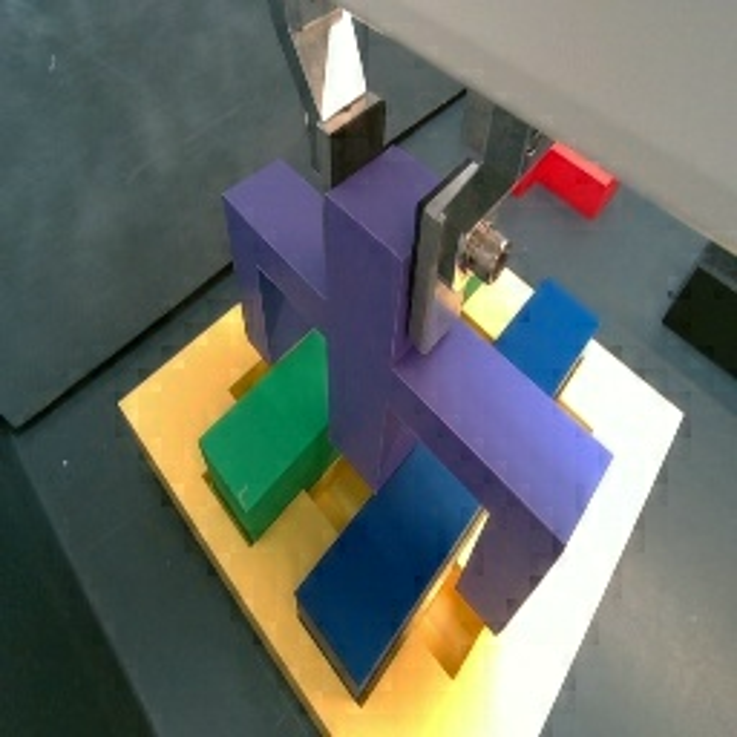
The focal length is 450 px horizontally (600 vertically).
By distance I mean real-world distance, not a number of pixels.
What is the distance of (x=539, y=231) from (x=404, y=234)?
1.104 feet

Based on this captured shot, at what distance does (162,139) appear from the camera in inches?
12.89

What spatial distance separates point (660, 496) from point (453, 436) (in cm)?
24.1

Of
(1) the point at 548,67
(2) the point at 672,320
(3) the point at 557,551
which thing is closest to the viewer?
(1) the point at 548,67

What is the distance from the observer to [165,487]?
25.3 cm

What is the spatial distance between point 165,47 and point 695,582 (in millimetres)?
445

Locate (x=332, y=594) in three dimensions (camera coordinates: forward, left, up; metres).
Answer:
(0.176, 0.011, -0.065)

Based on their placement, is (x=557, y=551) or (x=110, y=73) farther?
(x=110, y=73)

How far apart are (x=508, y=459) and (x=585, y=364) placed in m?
0.17

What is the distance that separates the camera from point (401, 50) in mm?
457

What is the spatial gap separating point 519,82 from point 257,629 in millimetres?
208

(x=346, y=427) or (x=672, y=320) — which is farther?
(x=672, y=320)

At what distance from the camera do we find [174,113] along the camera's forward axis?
33.1 centimetres

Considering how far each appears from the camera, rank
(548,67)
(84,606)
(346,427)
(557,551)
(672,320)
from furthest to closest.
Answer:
1. (672,320)
2. (84,606)
3. (346,427)
4. (557,551)
5. (548,67)

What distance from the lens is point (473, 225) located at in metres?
0.11

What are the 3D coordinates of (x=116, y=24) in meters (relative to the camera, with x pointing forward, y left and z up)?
(0.308, 0.168, 0.180)

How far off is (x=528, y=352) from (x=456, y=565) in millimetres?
92

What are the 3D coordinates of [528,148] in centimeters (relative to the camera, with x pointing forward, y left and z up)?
(9.5, -3.6, 3.6)

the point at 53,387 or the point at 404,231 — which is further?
the point at 53,387

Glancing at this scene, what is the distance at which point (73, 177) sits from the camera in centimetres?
29.7

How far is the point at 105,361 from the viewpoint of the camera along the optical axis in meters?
0.32

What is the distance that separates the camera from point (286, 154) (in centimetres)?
38.5

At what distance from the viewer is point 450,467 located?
14.5cm
